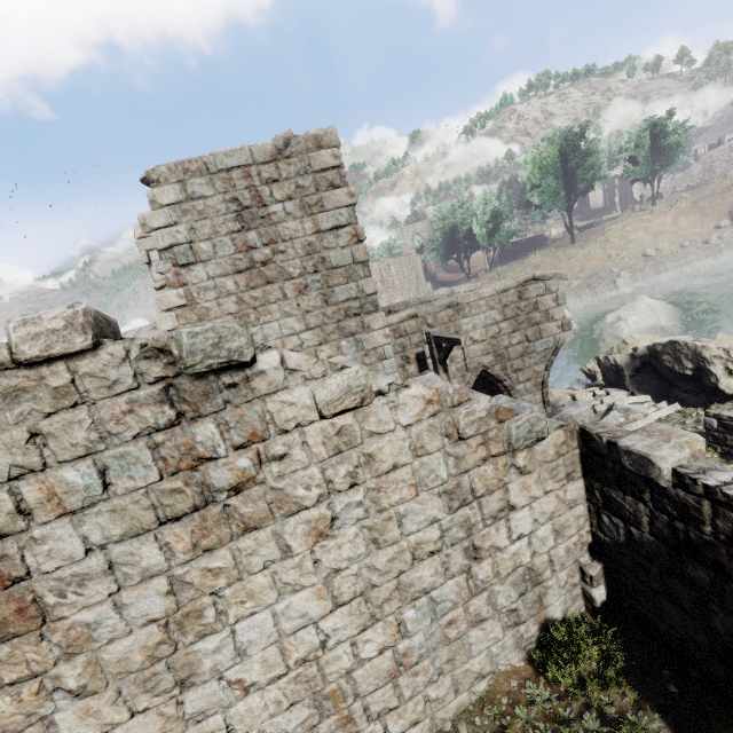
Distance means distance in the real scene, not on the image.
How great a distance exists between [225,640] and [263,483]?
1843 millimetres

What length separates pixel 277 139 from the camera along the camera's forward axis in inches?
311

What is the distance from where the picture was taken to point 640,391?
40.0ft

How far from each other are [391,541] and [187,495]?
8.28 ft

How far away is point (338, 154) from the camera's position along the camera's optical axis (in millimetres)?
8227

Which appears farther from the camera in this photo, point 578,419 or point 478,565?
point 578,419

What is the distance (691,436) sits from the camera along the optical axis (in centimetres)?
464

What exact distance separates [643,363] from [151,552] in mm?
14476

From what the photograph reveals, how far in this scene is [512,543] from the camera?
5457mm

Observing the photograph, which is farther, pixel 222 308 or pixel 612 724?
pixel 222 308

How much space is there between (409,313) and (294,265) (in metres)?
3.52

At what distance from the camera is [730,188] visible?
37.8 m

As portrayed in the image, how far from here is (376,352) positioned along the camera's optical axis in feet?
30.3

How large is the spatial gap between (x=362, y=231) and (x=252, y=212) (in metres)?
2.49

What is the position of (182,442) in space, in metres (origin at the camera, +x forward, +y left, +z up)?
(3.74, 1.88, -0.78)

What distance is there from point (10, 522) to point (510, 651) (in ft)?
21.9

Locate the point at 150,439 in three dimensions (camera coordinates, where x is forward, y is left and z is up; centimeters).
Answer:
(364, 215, -72)

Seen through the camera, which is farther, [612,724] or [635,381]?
[635,381]

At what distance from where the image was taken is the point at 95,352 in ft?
11.2

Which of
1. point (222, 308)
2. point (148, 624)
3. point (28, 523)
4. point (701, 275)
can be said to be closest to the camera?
point (28, 523)

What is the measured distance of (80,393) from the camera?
341 centimetres

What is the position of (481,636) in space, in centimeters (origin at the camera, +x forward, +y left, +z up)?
(544, -171, -400)

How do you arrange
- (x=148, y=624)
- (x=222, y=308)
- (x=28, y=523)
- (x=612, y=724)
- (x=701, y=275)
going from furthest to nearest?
(x=701, y=275) > (x=222, y=308) > (x=612, y=724) > (x=148, y=624) > (x=28, y=523)
